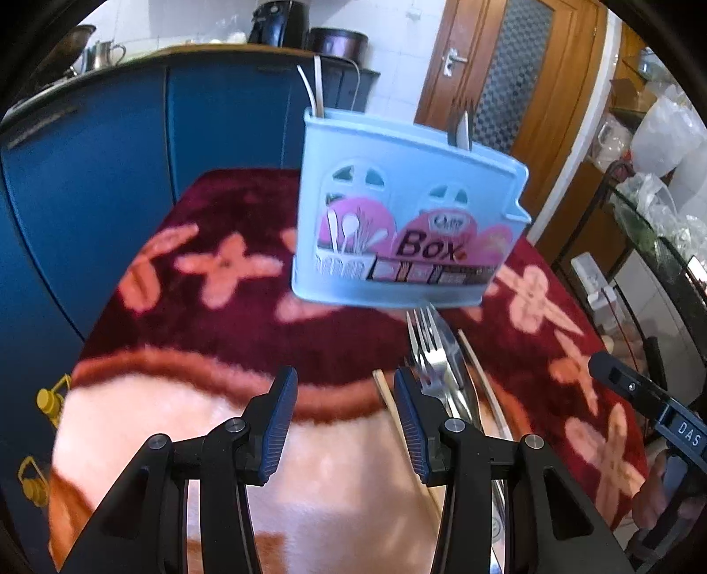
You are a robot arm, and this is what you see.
In this image, the depth of the spot at (416,430) is roughly 79 mm.
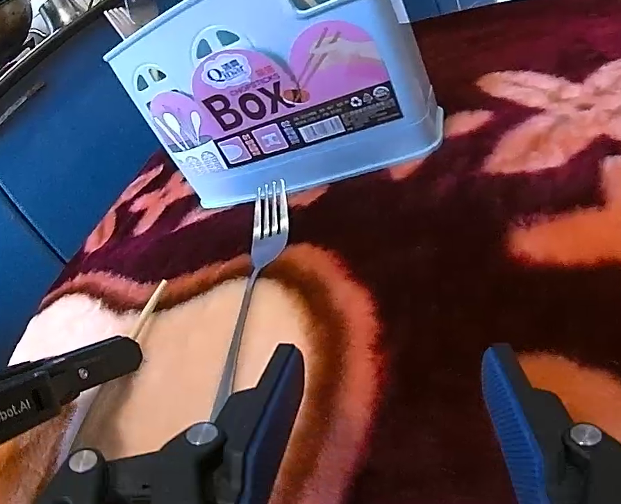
In this image, the depth of the spot at (399,432) is roughly 126 mm.
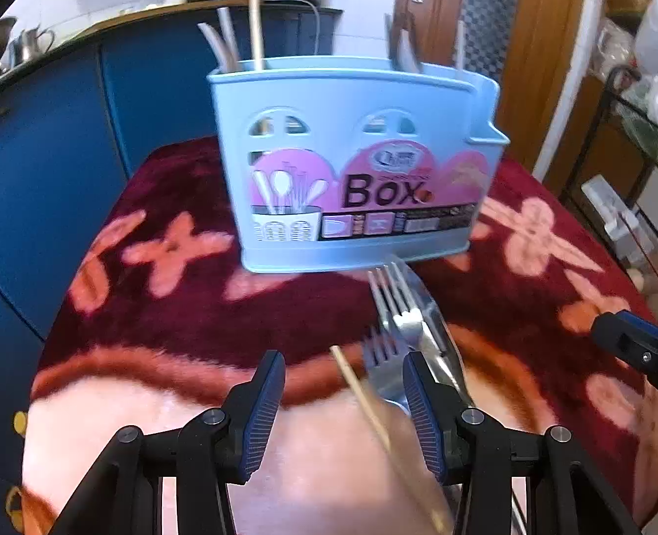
In this image, the depth of the spot at (238,182) is roughly 172 mm.
